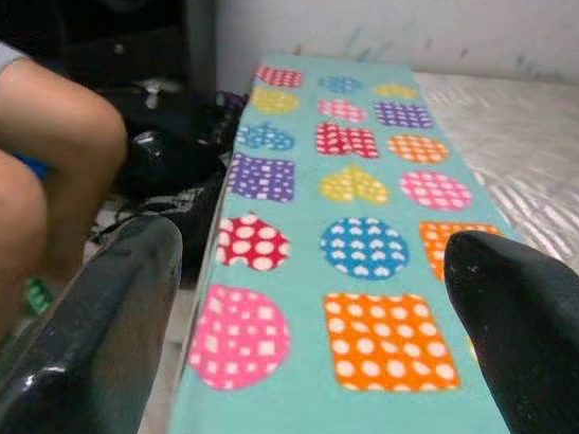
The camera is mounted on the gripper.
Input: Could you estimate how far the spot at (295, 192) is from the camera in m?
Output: 0.727 metres.
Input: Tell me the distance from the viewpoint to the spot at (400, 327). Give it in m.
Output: 0.507 metres.
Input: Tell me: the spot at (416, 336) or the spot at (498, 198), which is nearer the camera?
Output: The spot at (416, 336).
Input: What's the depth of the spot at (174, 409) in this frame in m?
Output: 0.395 metres.
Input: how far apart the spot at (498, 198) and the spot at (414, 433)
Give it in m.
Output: 0.503 metres.
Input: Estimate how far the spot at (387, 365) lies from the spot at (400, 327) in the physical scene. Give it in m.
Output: 0.060 metres.
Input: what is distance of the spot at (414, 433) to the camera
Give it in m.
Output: 0.403 metres.
